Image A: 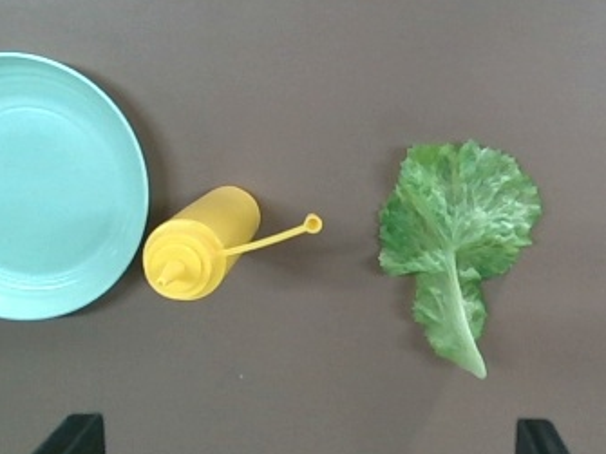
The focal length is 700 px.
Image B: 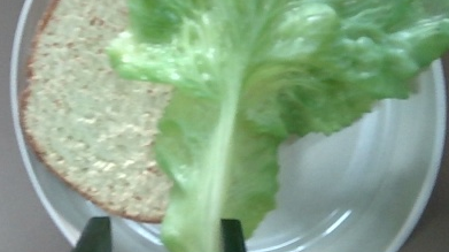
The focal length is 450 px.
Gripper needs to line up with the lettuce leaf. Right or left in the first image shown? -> Right
